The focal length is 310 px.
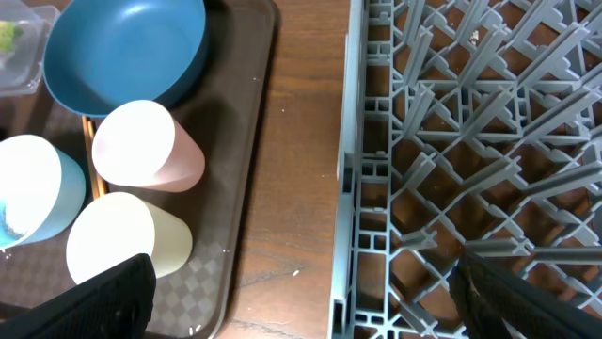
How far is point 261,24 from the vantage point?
14.65 inches

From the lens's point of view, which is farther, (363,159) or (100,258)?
(363,159)

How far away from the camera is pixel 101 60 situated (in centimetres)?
38.6

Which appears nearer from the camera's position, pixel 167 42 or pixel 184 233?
pixel 184 233

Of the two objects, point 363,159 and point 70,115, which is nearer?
point 363,159

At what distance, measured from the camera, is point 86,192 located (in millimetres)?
348

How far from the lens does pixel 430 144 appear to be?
0.967ft

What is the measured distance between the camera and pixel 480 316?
3.13 inches

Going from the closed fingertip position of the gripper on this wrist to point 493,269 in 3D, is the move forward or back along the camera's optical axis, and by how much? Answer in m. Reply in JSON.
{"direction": "back", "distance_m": 0.017}

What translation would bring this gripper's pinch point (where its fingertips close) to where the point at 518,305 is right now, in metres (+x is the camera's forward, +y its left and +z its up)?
(-0.029, -0.048, 0.005)

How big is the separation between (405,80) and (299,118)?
0.114 m

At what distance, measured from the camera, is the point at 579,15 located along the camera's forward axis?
304 mm

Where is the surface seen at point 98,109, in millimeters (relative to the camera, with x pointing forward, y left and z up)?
(350, 231, 68)

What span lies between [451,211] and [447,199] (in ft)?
0.038

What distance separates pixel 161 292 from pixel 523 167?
367 mm

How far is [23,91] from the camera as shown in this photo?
40.2 centimetres

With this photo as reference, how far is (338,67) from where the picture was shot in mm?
342

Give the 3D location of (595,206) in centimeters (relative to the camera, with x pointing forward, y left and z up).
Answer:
(25.0, -24.5, -3.2)

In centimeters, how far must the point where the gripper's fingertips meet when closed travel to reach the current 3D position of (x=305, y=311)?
20.9

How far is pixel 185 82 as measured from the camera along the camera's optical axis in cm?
32.9

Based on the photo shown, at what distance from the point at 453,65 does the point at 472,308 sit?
294mm

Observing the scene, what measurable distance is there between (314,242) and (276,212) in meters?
0.049

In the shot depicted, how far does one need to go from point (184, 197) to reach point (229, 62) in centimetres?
16.7

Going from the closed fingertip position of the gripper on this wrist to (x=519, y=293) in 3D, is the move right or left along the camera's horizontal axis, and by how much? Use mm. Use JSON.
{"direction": "right", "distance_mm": 49}

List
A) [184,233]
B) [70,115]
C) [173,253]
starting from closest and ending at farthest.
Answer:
1. [173,253]
2. [184,233]
3. [70,115]

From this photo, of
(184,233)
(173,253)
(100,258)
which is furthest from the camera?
(184,233)

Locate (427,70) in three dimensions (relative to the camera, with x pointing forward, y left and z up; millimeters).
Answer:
(314, -134, 101)
